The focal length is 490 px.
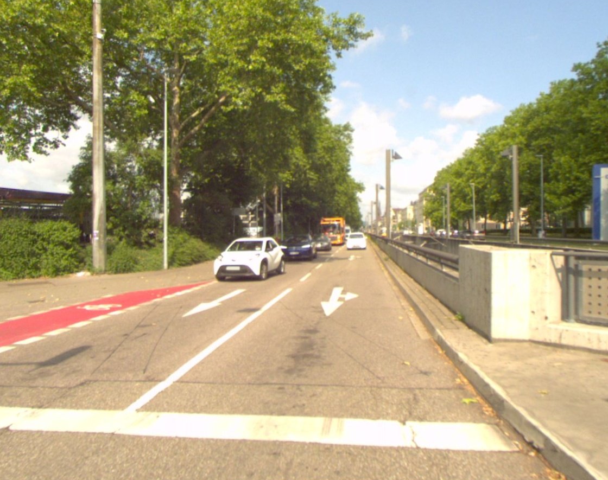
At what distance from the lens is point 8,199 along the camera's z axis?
2405cm

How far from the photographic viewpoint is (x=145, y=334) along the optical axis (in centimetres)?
858

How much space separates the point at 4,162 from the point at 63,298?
268 inches

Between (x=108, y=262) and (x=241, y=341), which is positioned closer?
(x=241, y=341)

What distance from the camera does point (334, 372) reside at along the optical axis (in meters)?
6.99

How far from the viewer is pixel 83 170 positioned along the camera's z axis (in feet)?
66.3

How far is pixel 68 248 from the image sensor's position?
17.9 m

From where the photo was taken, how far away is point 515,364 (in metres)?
5.74

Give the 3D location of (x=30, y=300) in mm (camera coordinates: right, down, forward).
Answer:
(-7681, 1687, 13453)

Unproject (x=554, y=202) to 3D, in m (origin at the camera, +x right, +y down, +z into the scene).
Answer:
(23.28, -3.49, 47.54)

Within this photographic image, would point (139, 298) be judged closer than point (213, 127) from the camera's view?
Yes

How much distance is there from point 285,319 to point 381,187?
148 ft

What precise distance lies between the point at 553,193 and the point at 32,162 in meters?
50.4

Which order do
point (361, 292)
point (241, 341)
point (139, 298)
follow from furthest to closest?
point (361, 292)
point (139, 298)
point (241, 341)

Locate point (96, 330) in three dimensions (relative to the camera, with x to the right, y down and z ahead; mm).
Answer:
(-3967, 1711, 9223)

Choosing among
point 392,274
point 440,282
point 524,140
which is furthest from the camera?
point 524,140

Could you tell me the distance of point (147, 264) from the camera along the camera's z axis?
800 inches

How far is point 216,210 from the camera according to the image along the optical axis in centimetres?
3188

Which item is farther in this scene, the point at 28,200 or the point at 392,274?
the point at 28,200

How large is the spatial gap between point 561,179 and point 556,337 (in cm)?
5516

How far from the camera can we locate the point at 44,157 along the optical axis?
58.0 feet

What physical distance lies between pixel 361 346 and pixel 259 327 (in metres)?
1.87

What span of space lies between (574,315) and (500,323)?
8.46 ft
